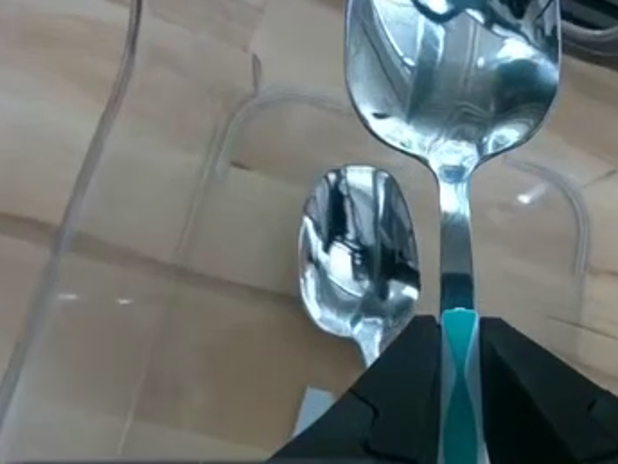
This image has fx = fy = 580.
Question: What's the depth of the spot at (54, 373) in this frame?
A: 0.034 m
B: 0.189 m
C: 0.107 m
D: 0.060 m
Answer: B

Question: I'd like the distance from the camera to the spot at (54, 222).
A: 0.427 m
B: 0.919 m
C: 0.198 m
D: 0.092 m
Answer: C

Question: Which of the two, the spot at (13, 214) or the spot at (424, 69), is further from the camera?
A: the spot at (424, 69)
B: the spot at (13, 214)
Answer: B

